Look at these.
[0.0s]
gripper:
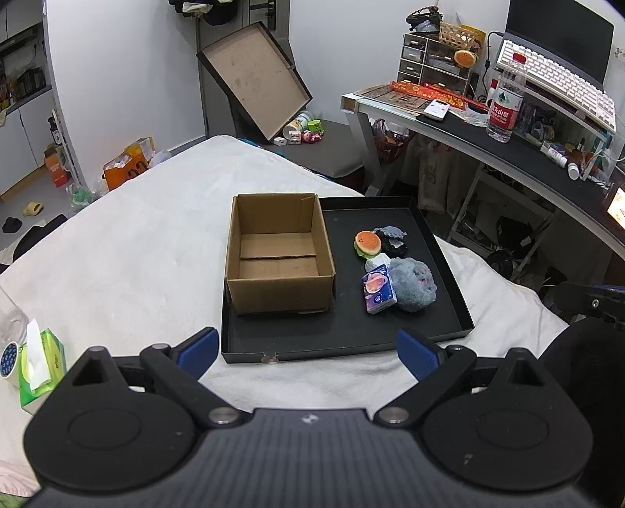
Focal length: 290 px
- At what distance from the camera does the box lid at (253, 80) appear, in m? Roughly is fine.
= 0.87
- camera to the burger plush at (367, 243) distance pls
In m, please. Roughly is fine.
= 0.54
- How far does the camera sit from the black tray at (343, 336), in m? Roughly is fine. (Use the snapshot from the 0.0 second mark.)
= 0.44
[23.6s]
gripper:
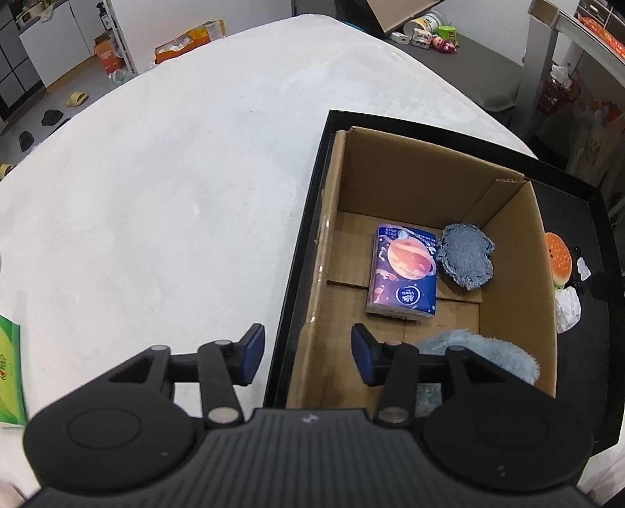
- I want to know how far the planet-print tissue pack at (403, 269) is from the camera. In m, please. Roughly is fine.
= 0.21
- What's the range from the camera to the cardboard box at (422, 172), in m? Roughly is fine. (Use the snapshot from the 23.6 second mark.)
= 0.20
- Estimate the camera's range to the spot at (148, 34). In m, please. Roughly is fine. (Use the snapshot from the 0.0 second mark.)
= 1.06
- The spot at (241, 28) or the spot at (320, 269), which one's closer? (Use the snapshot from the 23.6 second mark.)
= spot at (320, 269)
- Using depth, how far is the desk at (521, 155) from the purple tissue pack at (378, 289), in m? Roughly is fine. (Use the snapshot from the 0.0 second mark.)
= 0.45
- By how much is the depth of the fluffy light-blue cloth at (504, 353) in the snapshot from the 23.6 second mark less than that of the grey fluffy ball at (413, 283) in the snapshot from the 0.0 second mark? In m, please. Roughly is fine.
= 0.32
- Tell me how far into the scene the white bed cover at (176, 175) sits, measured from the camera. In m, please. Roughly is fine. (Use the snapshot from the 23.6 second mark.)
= 0.30
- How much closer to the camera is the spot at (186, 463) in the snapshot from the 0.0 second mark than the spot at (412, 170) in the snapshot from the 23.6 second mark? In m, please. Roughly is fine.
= 0.16
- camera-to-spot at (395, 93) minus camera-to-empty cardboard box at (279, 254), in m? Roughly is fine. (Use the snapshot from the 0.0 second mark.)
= 0.10
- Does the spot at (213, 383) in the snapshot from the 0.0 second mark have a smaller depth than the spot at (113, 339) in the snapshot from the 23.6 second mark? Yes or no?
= no
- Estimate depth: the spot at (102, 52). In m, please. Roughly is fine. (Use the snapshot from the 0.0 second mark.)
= 0.92
